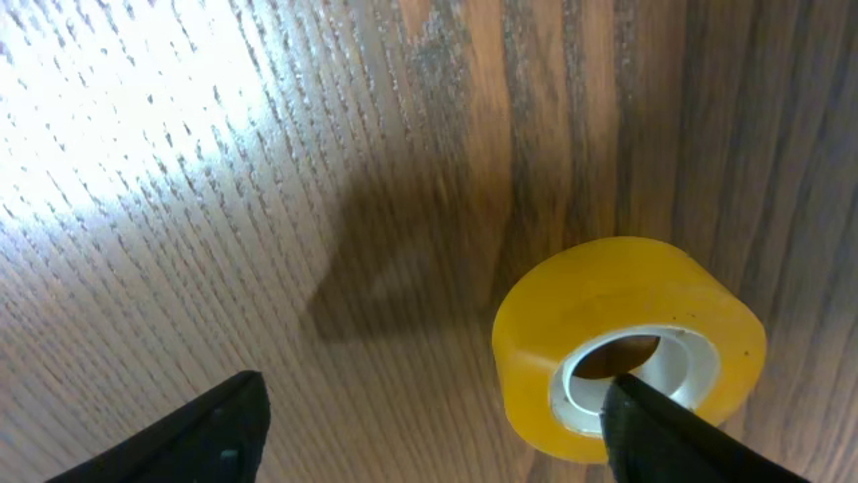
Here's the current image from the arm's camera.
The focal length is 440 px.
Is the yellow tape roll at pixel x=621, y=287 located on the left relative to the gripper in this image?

no

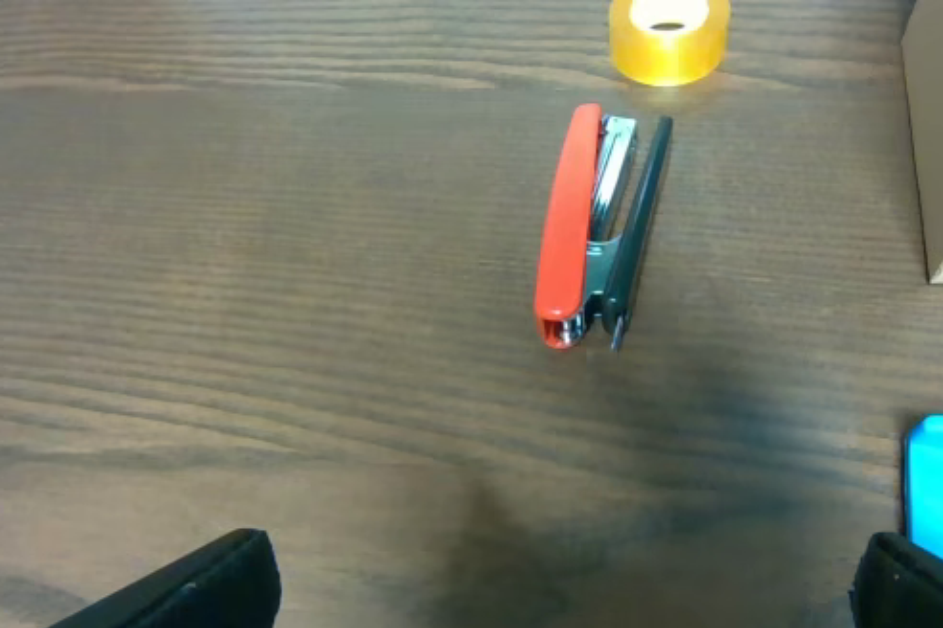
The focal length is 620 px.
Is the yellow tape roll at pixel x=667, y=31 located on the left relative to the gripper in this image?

no

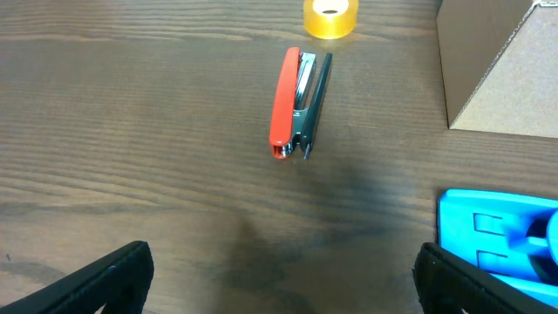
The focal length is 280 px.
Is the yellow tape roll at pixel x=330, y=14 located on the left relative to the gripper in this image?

no

